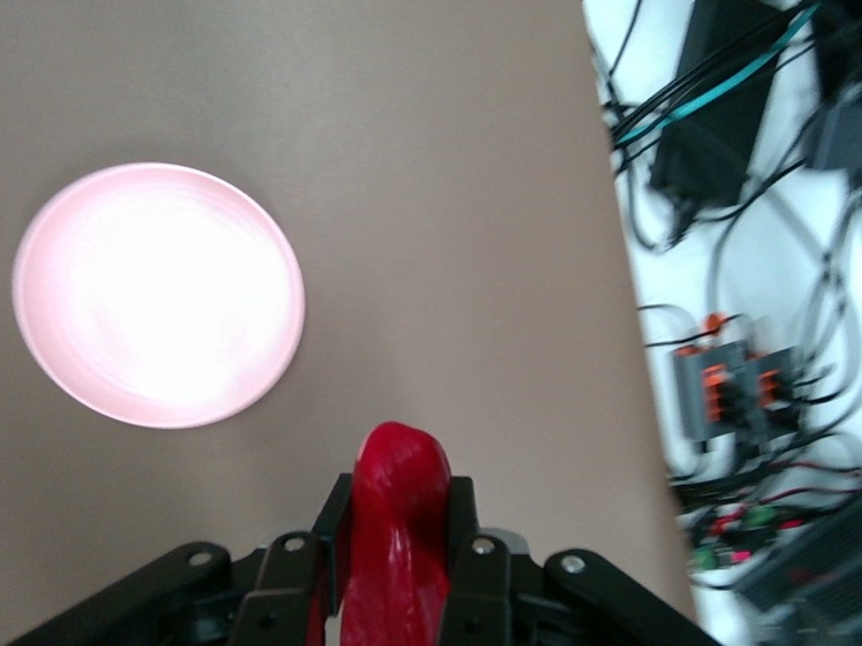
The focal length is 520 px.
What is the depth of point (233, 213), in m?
0.40
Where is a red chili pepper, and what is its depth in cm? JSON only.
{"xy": [396, 592], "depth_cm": 12.4}
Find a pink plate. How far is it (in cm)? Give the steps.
Location: (159, 296)
Opposite edges: (158, 164), (158, 427)
Span in pixels = 427 − 164 = 263 px
Actual span ≈ 19.8 cm
Distance from the camera = focal length × actual span ÷ span in pixels = 520 × 19.8 ÷ 263 = 39.1 cm
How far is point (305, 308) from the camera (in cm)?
43.7
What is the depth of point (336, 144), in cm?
42.4
